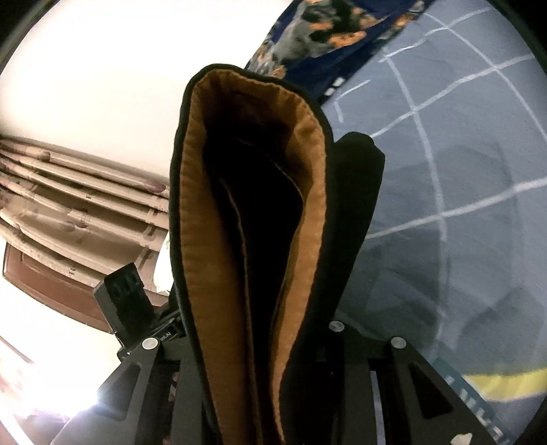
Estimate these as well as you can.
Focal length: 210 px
Q1. Depth ordering question: the spot at (448, 266) in front of the spot at (112, 313) relative to the camera?
A) No
B) Yes
A1. B) Yes

Q2. When you look at this photo, can you tell me which of the two, the spot at (144, 166) or the spot at (129, 300), is positioned farther away from the camera that took it?
A) the spot at (129, 300)
B) the spot at (144, 166)
A2. B) the spot at (144, 166)

Q3. So how far away from us is the spot at (432, 111) in this picture?
A) 14.1 cm
B) 30.0 cm
A3. A) 14.1 cm

Q4. Find the distance between the spot at (325, 351) and the camera.
A) 4.6 cm
B) 7.6 cm
C) 2.8 cm
D) 1.7 cm
A4. B) 7.6 cm

Q5. Would you say the spot at (152, 152) lies more than 60 cm from where the camera is?
A) No
B) Yes
A5. B) Yes

Q6. Kindly provide the distance between the spot at (144, 166) and the spot at (432, 111).
A) 60.1 cm
B) 125.5 cm
A6. B) 125.5 cm

